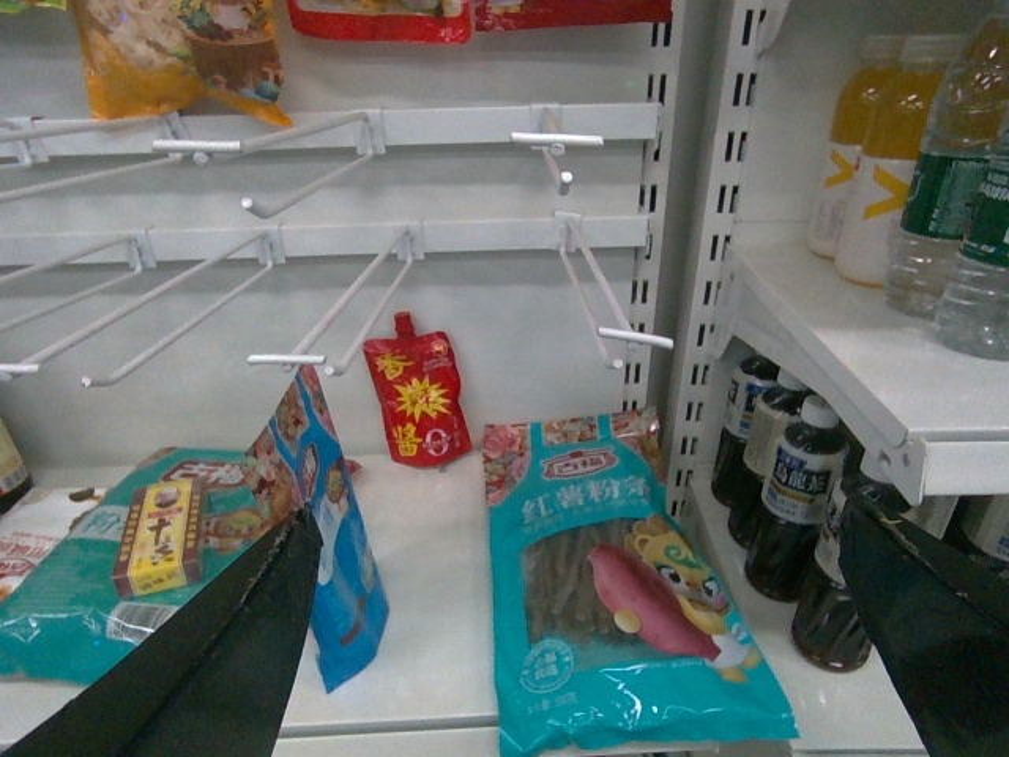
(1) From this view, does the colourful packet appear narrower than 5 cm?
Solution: No
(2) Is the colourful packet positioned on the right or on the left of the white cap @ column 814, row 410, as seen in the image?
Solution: Left
